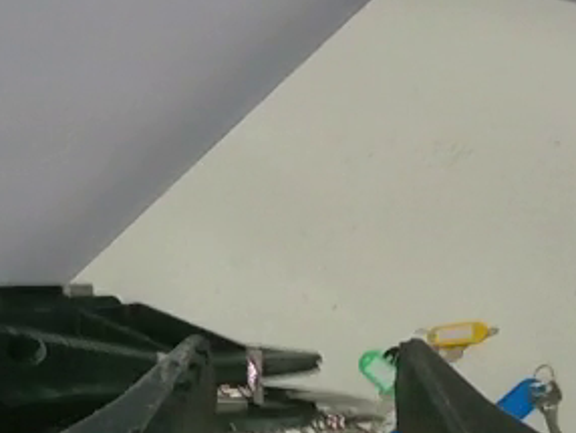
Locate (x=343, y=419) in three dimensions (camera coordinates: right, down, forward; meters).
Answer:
(0.019, 0.068, 0.259)

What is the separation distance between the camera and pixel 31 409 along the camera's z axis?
20.1cm

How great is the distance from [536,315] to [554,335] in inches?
0.96

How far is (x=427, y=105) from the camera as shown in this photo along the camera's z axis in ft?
2.701

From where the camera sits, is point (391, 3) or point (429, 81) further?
point (391, 3)

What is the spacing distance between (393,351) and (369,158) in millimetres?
238

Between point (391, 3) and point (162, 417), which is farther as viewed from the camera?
point (391, 3)

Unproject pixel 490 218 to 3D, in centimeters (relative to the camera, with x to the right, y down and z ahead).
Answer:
(18.2, 0.2, 69.9)

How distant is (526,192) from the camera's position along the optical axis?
701 millimetres

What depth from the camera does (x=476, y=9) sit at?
0.895 metres

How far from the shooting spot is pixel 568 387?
56.9 cm

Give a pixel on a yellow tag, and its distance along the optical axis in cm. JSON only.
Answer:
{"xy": [456, 337], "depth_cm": 63.0}

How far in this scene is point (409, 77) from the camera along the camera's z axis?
863 mm

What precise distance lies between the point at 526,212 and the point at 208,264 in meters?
0.317

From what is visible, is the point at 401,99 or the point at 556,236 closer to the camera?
the point at 556,236

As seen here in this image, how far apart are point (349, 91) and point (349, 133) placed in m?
0.069

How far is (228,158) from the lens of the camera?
897 mm

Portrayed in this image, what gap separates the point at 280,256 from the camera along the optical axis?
2.521 ft
